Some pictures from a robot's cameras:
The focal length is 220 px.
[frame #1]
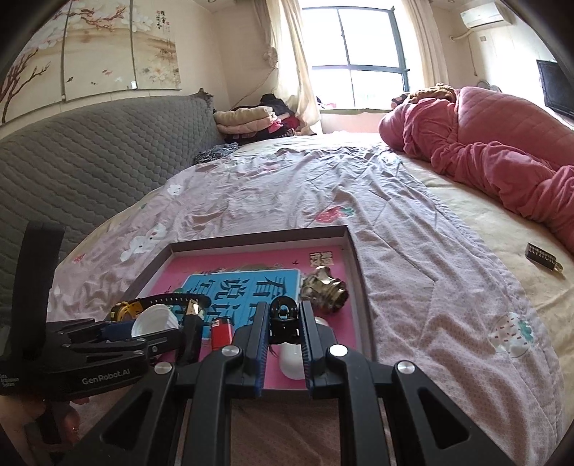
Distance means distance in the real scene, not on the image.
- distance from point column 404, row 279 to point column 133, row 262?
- about 46.7 centimetres
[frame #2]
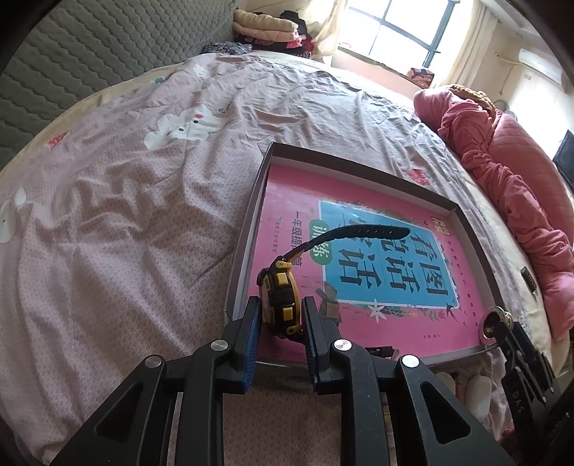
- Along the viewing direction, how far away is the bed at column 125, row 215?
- about 16.9 centimetres
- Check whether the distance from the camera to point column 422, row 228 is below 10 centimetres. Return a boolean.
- false
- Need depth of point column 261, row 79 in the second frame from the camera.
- about 47.1 centimetres
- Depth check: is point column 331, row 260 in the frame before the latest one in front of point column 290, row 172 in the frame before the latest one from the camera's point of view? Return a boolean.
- true
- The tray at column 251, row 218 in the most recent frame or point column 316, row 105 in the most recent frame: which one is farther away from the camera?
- point column 316, row 105 in the most recent frame
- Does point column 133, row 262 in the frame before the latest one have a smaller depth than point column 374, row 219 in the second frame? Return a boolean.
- false
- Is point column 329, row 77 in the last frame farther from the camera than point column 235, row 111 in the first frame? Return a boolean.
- false
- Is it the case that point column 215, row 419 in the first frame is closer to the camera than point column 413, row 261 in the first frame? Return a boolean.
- true
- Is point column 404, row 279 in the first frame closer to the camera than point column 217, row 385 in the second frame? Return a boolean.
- false
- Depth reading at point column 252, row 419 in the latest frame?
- about 10.4 centimetres
